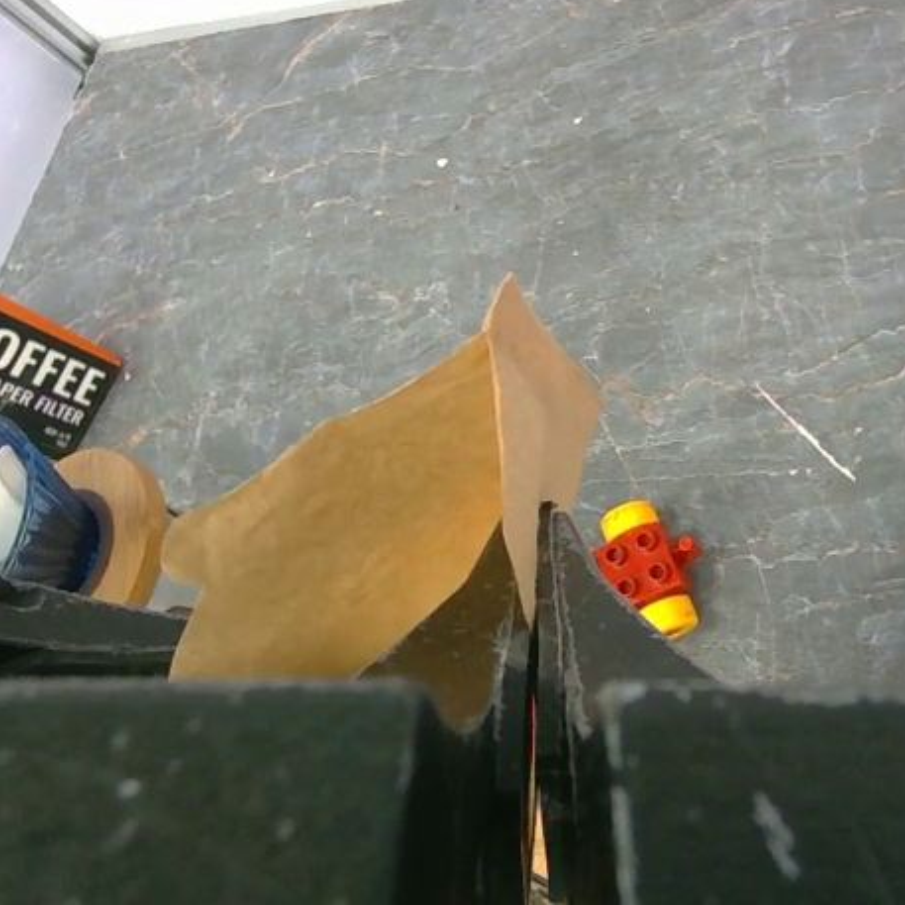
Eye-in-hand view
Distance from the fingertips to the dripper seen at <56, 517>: twenty-eight centimetres.
